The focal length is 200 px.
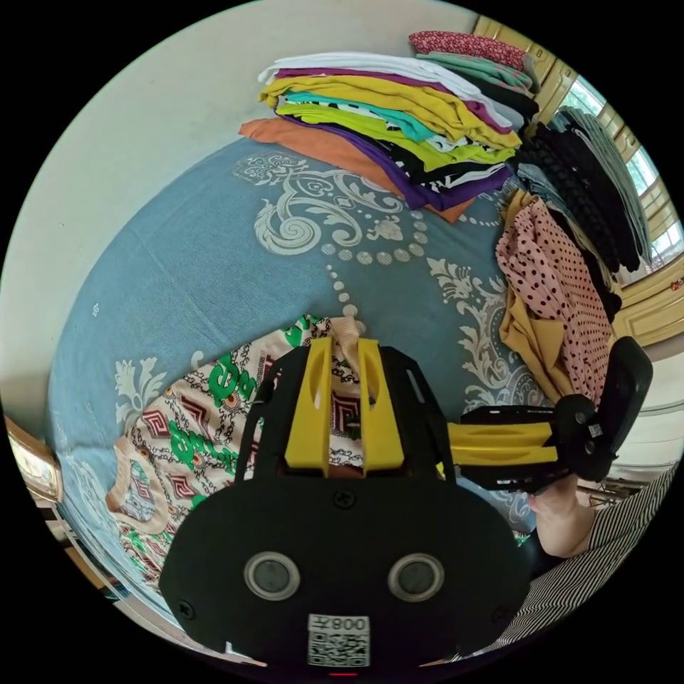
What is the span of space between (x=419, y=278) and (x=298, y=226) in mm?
167

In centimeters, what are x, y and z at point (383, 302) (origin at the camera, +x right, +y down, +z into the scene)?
(4.5, -5.0, 21.8)

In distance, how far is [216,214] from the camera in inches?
8.64

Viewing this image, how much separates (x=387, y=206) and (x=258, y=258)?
7.65 inches

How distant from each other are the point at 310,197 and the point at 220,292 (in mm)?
181

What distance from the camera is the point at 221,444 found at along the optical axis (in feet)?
0.576

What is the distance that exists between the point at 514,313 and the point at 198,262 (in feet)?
1.390

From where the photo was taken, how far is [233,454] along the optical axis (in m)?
0.175

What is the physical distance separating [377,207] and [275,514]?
323 millimetres

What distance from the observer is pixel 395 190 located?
24.3 cm

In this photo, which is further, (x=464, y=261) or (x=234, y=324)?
(x=464, y=261)

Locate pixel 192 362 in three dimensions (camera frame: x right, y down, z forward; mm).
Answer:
(-172, 17, 188)

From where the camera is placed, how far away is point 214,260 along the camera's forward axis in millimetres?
209

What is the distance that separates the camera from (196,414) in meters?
0.178

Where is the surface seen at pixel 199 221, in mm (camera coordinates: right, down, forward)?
(-214, -186, 215)

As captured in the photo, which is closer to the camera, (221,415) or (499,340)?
(221,415)

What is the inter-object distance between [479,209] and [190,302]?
1.585 ft

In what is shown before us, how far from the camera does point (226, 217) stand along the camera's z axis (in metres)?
0.220

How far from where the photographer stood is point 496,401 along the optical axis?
208 millimetres

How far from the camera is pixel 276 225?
8.83 inches
